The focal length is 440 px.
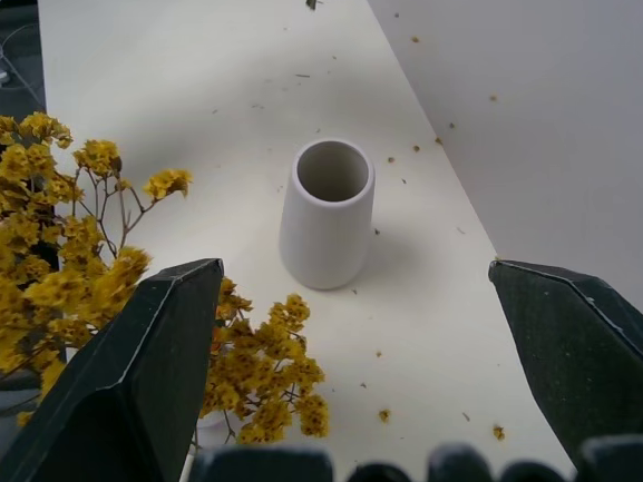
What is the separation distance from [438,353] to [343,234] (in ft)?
0.494

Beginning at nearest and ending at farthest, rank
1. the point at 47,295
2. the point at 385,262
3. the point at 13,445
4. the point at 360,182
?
the point at 13,445
the point at 47,295
the point at 360,182
the point at 385,262

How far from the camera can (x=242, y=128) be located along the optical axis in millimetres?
465

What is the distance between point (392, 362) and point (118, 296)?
0.271 m

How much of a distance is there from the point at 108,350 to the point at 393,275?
1.185 ft

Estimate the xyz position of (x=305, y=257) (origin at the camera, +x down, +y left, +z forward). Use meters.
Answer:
(0.013, 0.012, 0.346)

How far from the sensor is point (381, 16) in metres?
0.552

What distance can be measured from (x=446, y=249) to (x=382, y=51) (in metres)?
0.268

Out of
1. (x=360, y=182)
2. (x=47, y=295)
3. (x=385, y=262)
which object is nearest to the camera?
(x=47, y=295)

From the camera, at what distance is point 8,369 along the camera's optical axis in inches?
5.52

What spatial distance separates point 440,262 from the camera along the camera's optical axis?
42.0 centimetres

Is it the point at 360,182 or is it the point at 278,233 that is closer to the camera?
the point at 360,182

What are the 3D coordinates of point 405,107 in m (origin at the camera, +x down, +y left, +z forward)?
(-0.153, -0.096, 0.500)

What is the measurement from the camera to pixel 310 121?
47.8 cm

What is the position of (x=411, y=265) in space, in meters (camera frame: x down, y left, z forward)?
(0.023, -0.085, 0.415)

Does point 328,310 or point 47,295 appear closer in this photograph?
point 47,295

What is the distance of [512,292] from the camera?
98mm

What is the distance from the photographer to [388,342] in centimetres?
38.4

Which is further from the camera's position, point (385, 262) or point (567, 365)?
point (385, 262)

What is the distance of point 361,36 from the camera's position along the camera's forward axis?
0.540m

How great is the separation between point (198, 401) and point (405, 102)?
47.4 centimetres

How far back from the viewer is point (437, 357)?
0.382 meters
